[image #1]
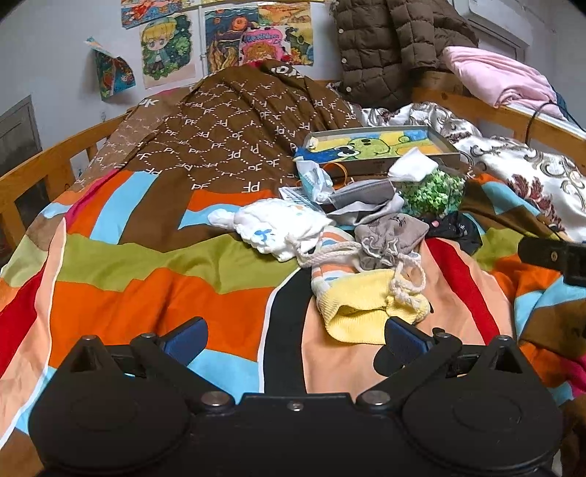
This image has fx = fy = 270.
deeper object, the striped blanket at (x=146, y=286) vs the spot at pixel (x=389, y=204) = The spot at pixel (x=389, y=204)
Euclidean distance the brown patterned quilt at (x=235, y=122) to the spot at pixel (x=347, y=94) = 58.9 cm
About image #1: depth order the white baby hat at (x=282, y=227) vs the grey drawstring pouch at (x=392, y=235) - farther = The white baby hat
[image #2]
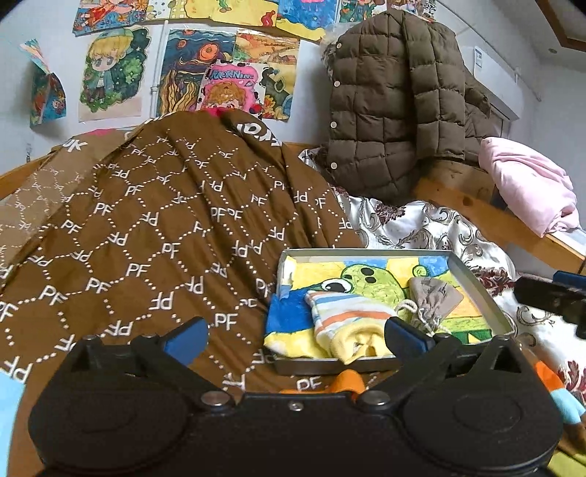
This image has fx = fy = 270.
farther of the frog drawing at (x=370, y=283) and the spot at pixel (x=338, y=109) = The spot at pixel (x=338, y=109)
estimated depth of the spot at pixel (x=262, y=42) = 84.2 cm
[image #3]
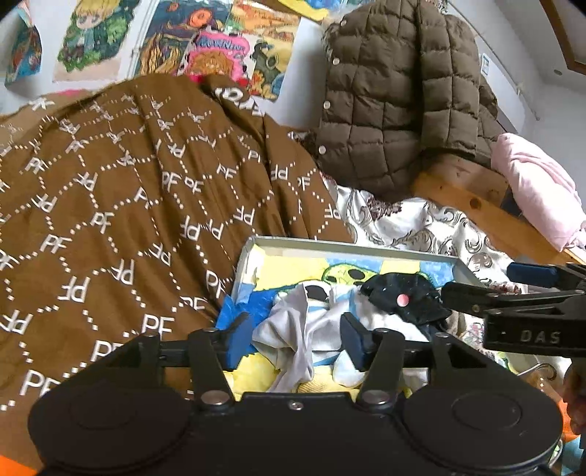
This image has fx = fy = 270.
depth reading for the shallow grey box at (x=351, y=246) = 42.5 cm
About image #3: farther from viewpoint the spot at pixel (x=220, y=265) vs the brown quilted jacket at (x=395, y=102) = The brown quilted jacket at (x=395, y=102)
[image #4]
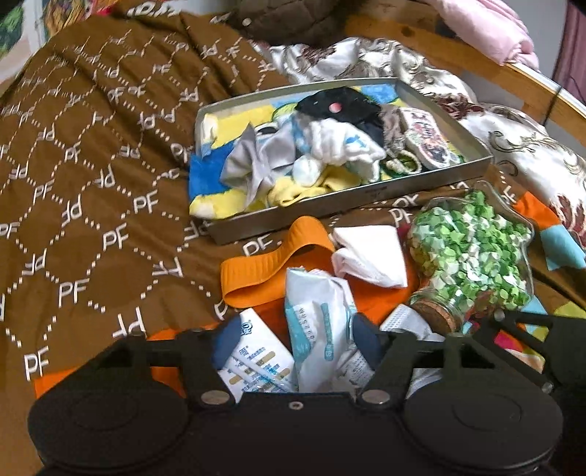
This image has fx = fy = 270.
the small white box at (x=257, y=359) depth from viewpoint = 18.3 cm
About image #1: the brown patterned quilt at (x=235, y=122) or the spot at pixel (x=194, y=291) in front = The spot at pixel (x=194, y=291)
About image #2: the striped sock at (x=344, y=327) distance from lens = 33.4 cm
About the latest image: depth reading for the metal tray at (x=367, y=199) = 28.3 cm
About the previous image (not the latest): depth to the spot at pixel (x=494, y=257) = 43.5 cm
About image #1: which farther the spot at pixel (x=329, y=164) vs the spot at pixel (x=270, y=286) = The spot at pixel (x=329, y=164)
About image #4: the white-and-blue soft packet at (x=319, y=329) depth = 16.3 cm
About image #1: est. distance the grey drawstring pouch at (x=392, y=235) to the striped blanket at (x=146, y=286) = 25.6 cm
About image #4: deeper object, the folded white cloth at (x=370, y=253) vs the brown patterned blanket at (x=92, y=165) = The brown patterned blanket
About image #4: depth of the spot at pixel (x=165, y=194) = 29.6 cm
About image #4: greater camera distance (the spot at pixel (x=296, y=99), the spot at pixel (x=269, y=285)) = The spot at pixel (x=296, y=99)
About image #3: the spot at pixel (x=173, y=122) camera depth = 42.0 cm
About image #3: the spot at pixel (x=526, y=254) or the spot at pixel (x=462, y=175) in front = The spot at pixel (x=526, y=254)
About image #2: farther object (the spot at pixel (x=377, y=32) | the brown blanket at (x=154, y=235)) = The spot at pixel (x=377, y=32)
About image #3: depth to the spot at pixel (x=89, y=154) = 30.1 cm
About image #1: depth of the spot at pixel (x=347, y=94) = 102.8 cm
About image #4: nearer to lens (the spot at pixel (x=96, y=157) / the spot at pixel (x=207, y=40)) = The spot at pixel (x=96, y=157)
